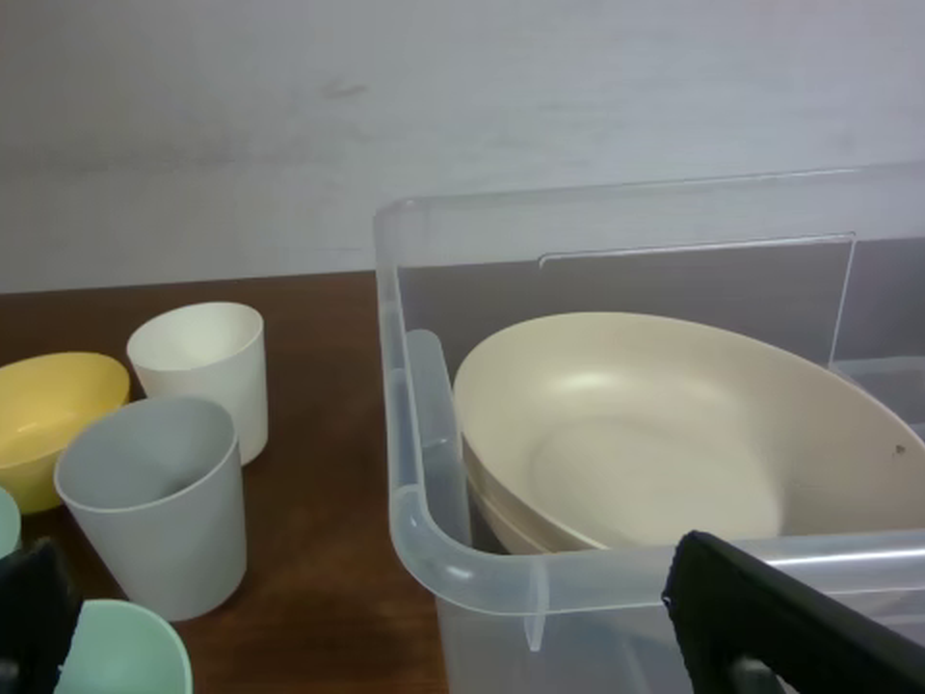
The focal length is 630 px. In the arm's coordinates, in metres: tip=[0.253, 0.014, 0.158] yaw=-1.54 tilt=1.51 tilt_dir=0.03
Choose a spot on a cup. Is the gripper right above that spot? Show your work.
Cup: at (147, 473)
Where the gripper would land: below the picture
Error right in the picture ≈ -0.117 m
Error up in the picture ≈ 0.165 m
Picture right, in the arm's axes = (cos(yaw), sin(yaw)) = (cos(-1.54), sin(-1.54)) = (0.031, -1.000)
Picture up, in the arm's axes = (-sin(yaw), cos(yaw)) = (1.000, 0.031)
Move = error right · picture right + error up · picture up = -0.117 · (0.031, -1.000) + 0.165 · (1.000, 0.031) = (0.161, 0.122) m
New position = tip + move = (0.253, 0.014) + (0.161, 0.122) = (0.414, 0.136) m
Length of the move = √(0.161² + 0.122²) = 0.202 m
Lined up (within 0.02 m)? 0.202 ≥ 0.02, so no
